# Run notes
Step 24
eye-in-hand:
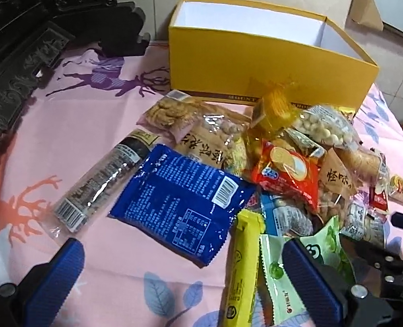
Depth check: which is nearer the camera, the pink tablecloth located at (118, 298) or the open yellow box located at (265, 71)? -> the pink tablecloth
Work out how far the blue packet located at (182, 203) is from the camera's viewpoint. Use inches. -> roughly 8.9 in
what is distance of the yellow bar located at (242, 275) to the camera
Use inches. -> roughly 7.7 in
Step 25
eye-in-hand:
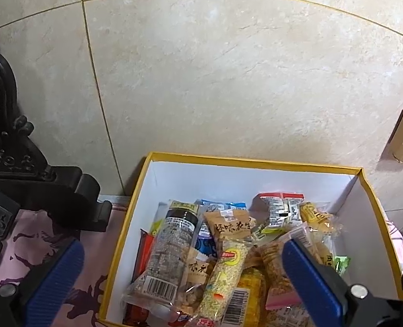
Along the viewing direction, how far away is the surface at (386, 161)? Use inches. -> roughly 14.7 in
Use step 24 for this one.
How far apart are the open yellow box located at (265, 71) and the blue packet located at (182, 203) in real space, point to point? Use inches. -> roughly 8.7 in
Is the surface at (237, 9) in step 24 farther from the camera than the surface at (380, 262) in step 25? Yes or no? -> yes
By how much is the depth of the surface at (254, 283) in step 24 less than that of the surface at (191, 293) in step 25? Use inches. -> 2.3 in
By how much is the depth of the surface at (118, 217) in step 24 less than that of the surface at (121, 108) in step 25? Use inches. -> 3.0 in
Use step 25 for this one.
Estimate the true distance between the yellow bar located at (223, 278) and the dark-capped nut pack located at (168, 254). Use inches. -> roughly 2.8 in
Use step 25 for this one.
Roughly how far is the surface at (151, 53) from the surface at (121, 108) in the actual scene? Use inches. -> roughly 3.5 in
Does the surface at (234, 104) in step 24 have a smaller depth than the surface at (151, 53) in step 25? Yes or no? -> no
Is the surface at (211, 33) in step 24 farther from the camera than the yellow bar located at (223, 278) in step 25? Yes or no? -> yes
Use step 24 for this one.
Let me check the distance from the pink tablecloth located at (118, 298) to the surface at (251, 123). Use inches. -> roughly 9.4 in
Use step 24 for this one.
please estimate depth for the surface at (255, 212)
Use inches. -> roughly 9.6 in
